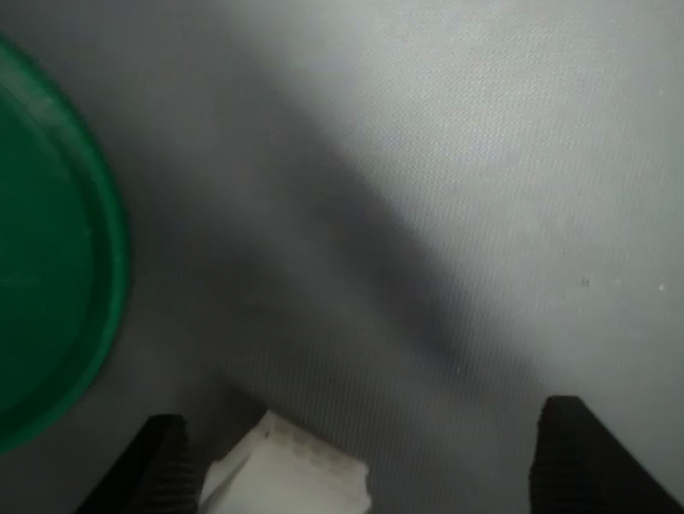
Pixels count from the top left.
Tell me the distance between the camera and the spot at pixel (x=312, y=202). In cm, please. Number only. 13.0
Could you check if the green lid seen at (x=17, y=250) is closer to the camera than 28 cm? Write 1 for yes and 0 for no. 1
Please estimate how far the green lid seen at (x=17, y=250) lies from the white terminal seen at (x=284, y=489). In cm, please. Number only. 6.5
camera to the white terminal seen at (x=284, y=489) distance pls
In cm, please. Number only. 13.6
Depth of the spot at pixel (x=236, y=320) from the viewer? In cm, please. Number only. 13.6
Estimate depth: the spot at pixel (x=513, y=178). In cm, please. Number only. 13.0
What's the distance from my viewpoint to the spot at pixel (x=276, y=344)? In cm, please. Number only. 13.8
